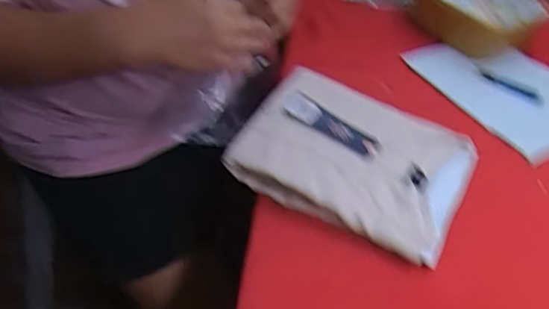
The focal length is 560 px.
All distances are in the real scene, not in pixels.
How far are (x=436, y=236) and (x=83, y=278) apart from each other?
0.733 m

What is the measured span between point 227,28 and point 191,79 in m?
0.130

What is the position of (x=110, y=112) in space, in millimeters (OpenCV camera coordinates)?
(-222, -57, 758)

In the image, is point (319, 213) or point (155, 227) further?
point (155, 227)

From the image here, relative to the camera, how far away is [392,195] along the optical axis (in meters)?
0.627

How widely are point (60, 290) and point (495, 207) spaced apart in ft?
2.844

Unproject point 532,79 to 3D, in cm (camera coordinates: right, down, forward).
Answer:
(39.3, -11.4, 85.0)

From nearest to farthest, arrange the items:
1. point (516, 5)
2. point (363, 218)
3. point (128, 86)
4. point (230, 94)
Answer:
point (363, 218) → point (128, 86) → point (230, 94) → point (516, 5)

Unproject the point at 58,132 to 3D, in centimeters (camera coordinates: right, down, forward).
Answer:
(-29.7, -3.0, 76.9)

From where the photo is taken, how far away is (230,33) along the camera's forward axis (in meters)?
0.610

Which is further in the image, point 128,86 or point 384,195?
point 128,86

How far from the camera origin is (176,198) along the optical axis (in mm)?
808

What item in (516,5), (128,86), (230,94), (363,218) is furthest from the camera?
(516,5)

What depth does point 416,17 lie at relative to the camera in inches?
37.17

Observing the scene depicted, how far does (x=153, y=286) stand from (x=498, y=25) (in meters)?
0.674

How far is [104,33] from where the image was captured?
0.567 m

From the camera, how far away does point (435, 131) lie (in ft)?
2.398

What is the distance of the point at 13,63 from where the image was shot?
62.3 cm

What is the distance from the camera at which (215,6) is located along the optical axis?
58.6cm

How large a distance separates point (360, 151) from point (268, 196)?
125mm

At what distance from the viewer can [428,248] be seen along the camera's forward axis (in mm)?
591

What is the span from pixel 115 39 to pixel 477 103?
1.835ft
